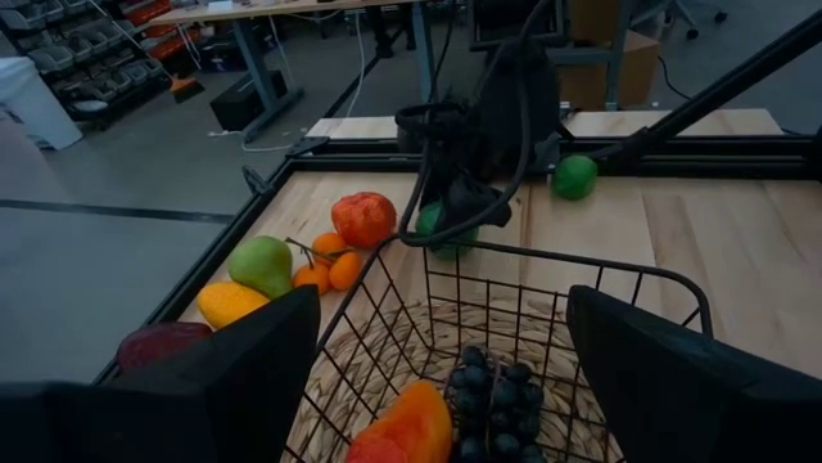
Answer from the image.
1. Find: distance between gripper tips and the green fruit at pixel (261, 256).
Roughly 39.0 cm.
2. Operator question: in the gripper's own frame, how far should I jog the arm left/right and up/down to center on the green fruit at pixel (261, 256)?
Left 17.9 cm / down 12.3 cm.
